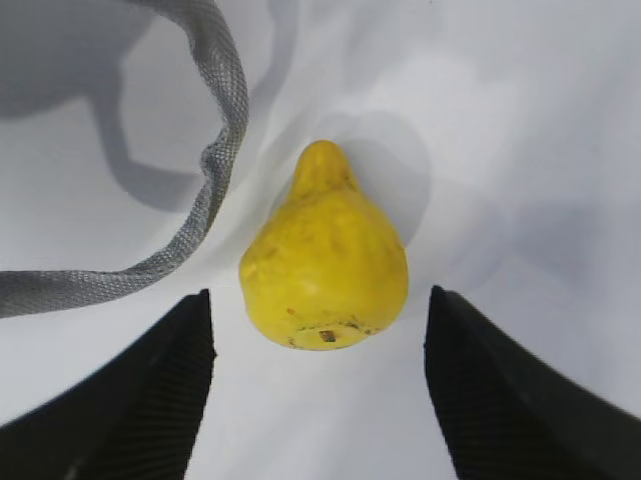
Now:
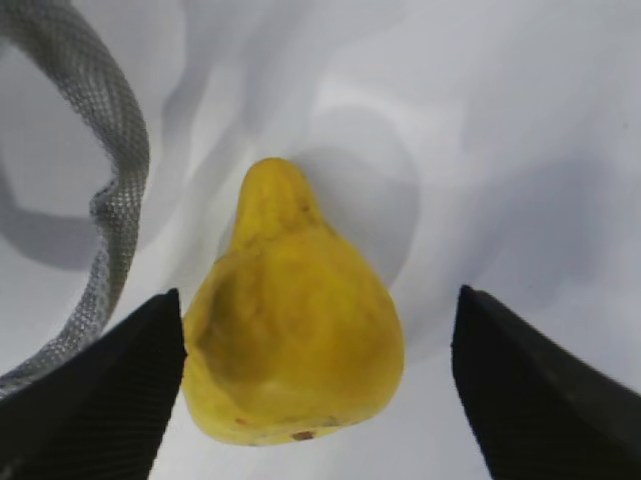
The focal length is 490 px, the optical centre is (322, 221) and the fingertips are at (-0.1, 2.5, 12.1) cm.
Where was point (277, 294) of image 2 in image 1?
[325, 226]
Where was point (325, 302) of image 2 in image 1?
[357, 234]
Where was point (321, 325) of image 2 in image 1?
[354, 249]
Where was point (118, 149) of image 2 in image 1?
[230, 116]
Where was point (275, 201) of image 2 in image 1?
[325, 170]
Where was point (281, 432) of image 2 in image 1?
[316, 326]
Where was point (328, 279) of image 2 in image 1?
[361, 220]
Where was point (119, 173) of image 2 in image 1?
[228, 132]
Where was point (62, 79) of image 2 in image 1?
[202, 62]
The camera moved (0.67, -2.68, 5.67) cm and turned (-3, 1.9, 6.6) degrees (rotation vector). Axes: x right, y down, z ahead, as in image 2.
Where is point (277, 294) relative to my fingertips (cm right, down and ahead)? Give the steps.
Match in image 1: (325, 226)
Lens distortion: small
With the camera's turn undone = (325, 226) rotated by (3, -1.9, -6.6) degrees = (308, 201)
Shift in y = 201 - 294 = -93 px
Pixels from centre = 201 - 221 = -20 px
Depth = (focal length * move down - pixels from centre * move ahead) / shift = (490 * (-2.68) - (-20) * 5.67) / (-93) = (-1313.2 - (-113.4)) / (-93) = -1199.8 / (-93) = 12.9 cm
Right of the camera = (x - centre x) * depth / focal length = (277 - 322) * 12.9 / 490 = -1.2 cm
Down from the camera = (y - centre y) * depth / focal length = (294 - 221) * 12.9 / 490 = 1.9 cm
From the fingertips = (right, down, depth) - fingertips = (-1.2, 1.9, 12.9) - (-0.1, 2.5, 12.1) = (-1.1, -0.6, 0.8) cm
Between the fingers? maybe
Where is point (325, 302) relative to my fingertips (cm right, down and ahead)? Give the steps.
Match in image 1: (357, 234)
Lens distortion: small
With the camera's turn undone = (357, 234) rotated by (3, -1.9, -6.6) degrees = (341, 205)
Shift in y = 205 - 302 = -97 px
Pixels from centre = 205 - 221 = -16 px
Depth = (focal length * move down - pixels from centre * move ahead) / shift = (490 * (-2.68) - (-16) * 5.67) / (-97) = (-1313.2 - (-90.72)) / (-97) = -1222.48 / (-97) = 12.6 cm
Right of the camera = (x - centre x) * depth / focal length = (325 - 322) * 12.6 / 490 = 0.1 cm
Down from the camera = (y - centre y) * depth / focal length = (302 - 221) * 12.6 / 490 = 2.1 cm
From the fingertips = (right, down, depth) - fingertips = (0.1, 2.1, 12.6) - (-0.1, 2.5, 12.1) = (0.2, -0.4, 0.5) cm
Between the fingers? maybe
